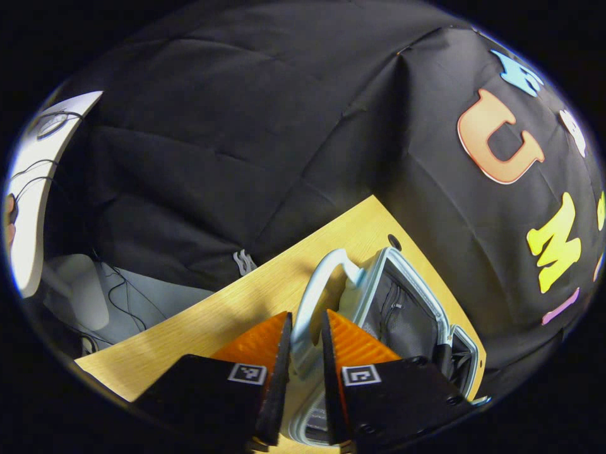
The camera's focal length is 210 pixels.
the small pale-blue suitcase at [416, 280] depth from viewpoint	24.8cm
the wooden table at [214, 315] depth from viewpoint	13.8cm
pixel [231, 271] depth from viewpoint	77.0cm
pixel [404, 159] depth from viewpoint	49.4cm
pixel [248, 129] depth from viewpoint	45.8cm
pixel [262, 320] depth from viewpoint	15.9cm
